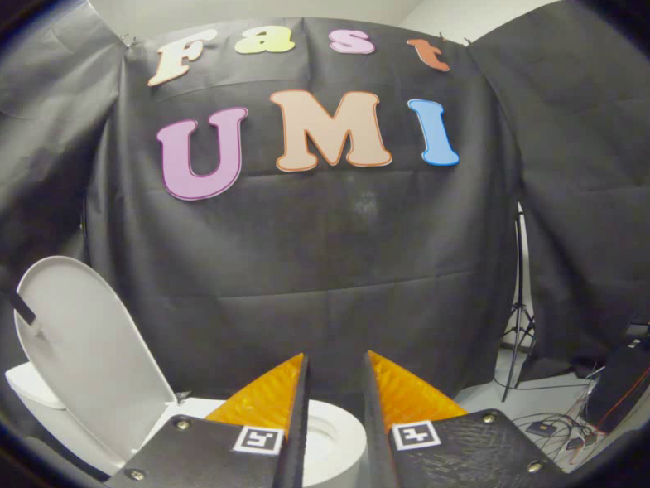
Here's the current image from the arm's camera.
[request] Camera distance of the light stand @ x=520, y=308, in cm? A rough figure will do. Say it as you would aloud.
[reply] Eighty-eight centimetres
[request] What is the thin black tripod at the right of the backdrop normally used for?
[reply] Holding up lights or backdrops
[request] Estimate depth: the black cloth wall @ x=328, y=275. Report lengths in cm. A rough figure will do. Say it as you would aloud.
[reply] Seventy-seven centimetres
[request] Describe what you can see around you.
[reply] A white toilet with its lid raised stands in front of a black backdrop, with my two orange gripper fingers in the foreground. Colourful letters on the backdrop spell "Fast UMI". To the right there is a thin black stand, with cables lying on the floor.
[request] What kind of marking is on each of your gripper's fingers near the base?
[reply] A square black-and-white marker
